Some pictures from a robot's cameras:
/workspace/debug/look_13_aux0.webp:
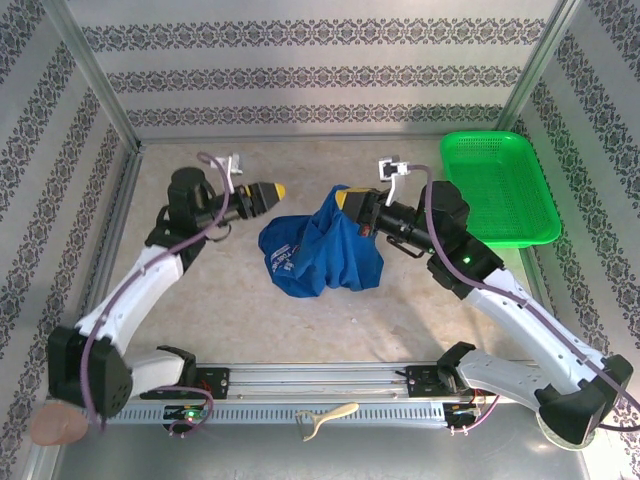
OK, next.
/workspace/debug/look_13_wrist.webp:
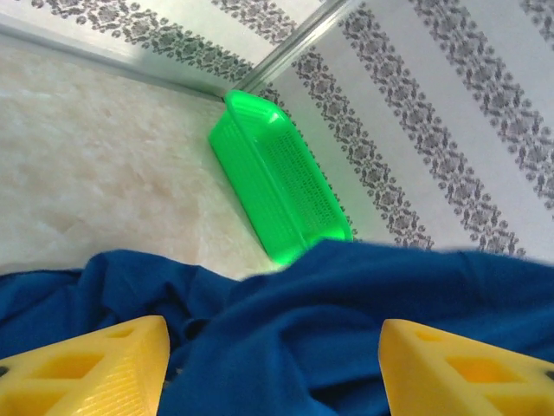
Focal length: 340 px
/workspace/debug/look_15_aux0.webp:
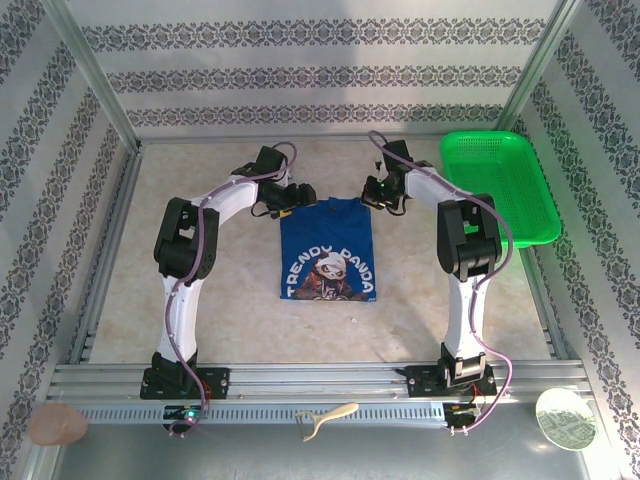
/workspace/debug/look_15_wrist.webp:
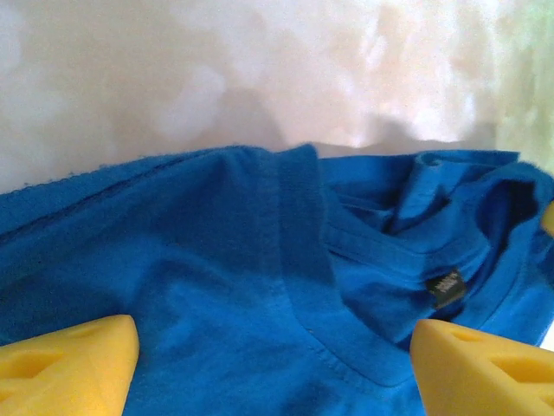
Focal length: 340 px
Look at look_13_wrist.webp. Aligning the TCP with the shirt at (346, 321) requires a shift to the right.
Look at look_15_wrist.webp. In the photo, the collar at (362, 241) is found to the right of the gripper.
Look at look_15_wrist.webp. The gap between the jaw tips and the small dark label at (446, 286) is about 84 millimetres.
